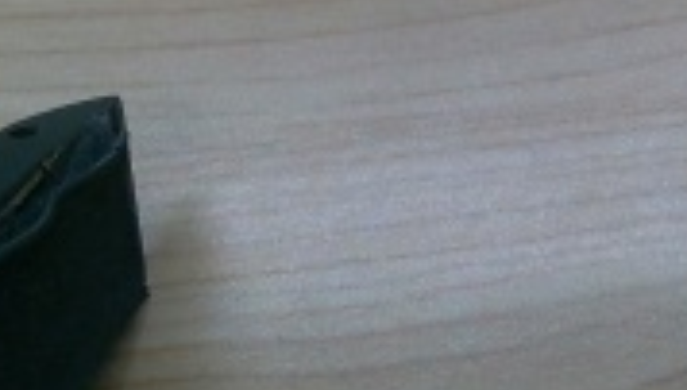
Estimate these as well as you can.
Between point x=252, y=79 and point x=82, y=110, what's the distance?
(A) 64 mm
(B) 30 mm
(C) 14 mm
(B) 30 mm
How far away from the viewer does point x=607, y=222 sit?
(A) 151 mm
(B) 98 mm
(B) 98 mm
how far apart point x=160, y=252 and point x=607, y=222
(A) 28 mm
(B) 54 mm
(C) 15 mm
(B) 54 mm
Estimate the distance between the camera and point x=252, y=79.
(A) 74 mm
(B) 111 mm
(C) 168 mm
(B) 111 mm
